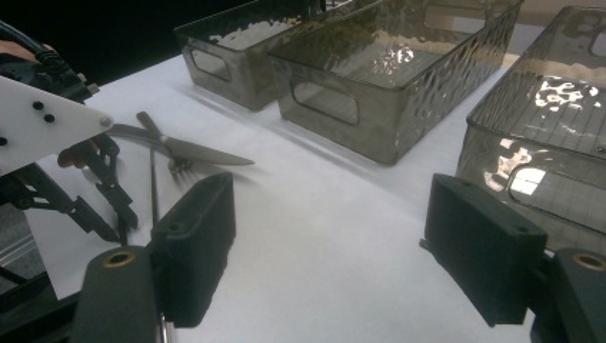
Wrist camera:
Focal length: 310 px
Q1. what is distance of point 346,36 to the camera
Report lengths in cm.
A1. 38.9

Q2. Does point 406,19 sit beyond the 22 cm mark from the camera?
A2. yes

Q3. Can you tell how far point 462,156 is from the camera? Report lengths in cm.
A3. 20.5

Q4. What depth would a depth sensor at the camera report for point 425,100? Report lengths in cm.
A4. 26.9

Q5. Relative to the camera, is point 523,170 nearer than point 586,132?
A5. yes

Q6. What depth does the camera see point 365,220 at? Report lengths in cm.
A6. 23.8

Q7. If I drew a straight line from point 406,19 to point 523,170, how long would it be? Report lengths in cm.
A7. 34.5

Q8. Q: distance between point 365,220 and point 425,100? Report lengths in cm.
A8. 11.9

